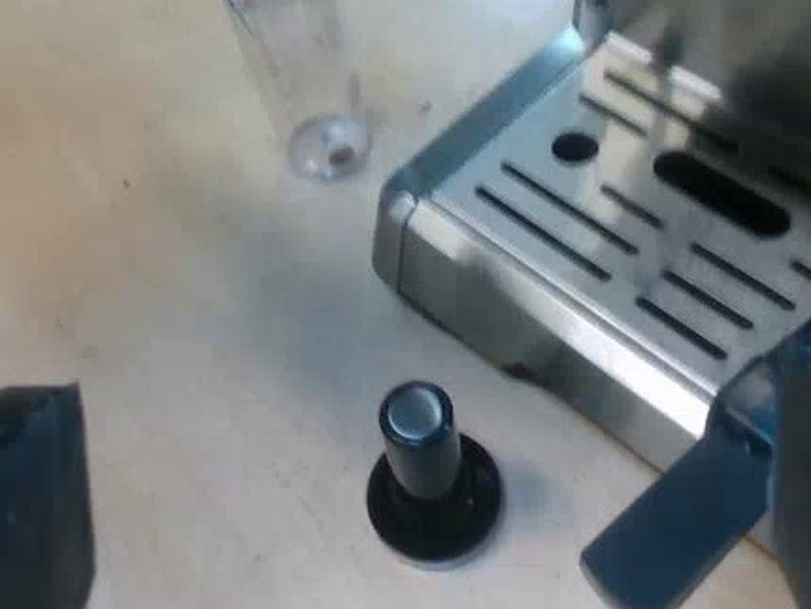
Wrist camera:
<question>check: width of the tamper near <429, 476> < 2.9 cm? Write 1 for yes and 0 for no.</question>
<answer>0</answer>
<question>When you look at this photo, can you tell me which of the two, the tamper near <429, 476> or the bench near <74, 183>, is positioned farther away from the camera that took it?</question>
<answer>The bench is deeper.</answer>
<question>Roughly how far is the tamper near <429, 476> from the bench near <74, 183> in the actual scene? A rough figure will do.</question>
<answer>Close to 26 cm.</answer>
